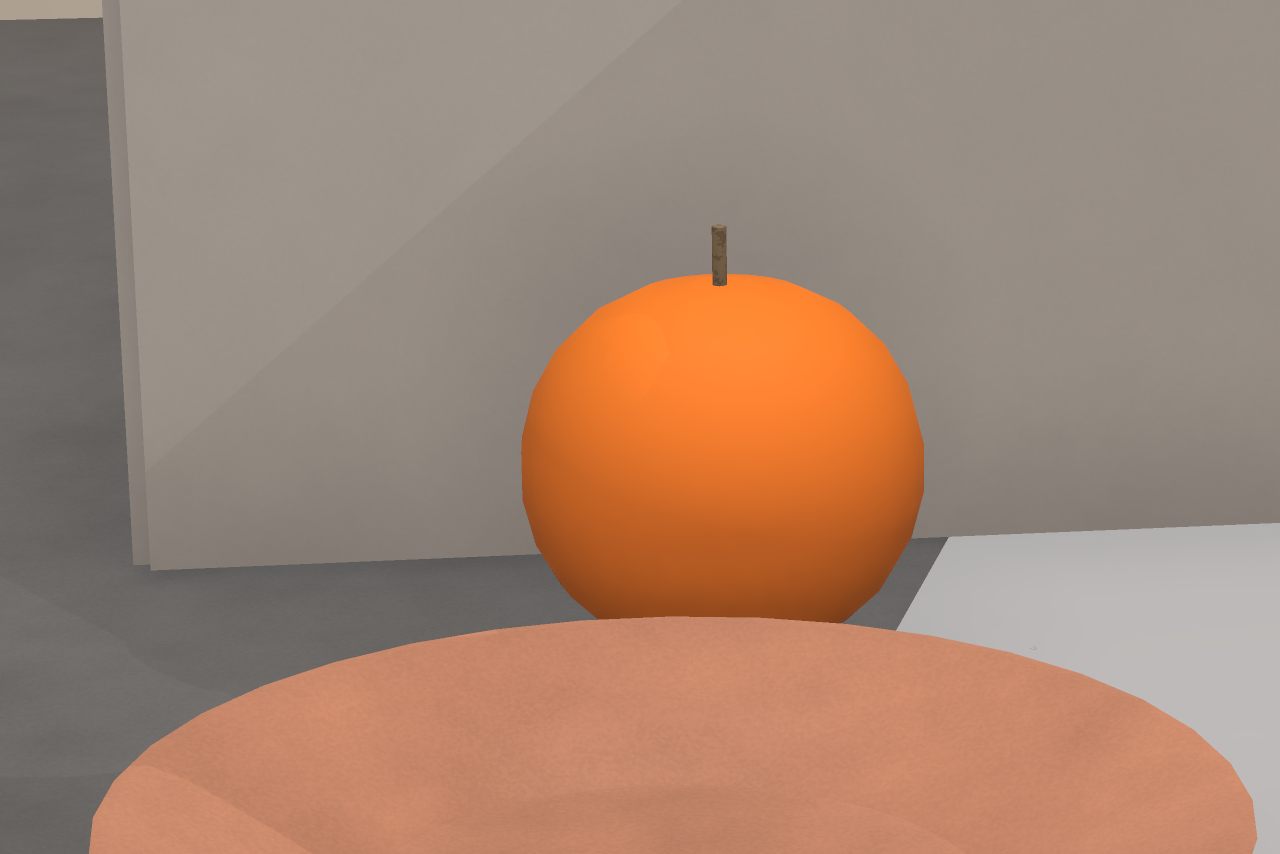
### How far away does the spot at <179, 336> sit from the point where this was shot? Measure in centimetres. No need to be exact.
Somewhere near 77 cm.

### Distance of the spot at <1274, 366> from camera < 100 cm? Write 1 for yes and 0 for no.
1

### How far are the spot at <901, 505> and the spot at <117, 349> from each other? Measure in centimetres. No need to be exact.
I get 27 cm.

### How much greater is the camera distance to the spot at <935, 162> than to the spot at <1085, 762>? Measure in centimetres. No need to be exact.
by 13 cm

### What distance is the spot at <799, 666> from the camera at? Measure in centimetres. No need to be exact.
Maybe 68 cm.

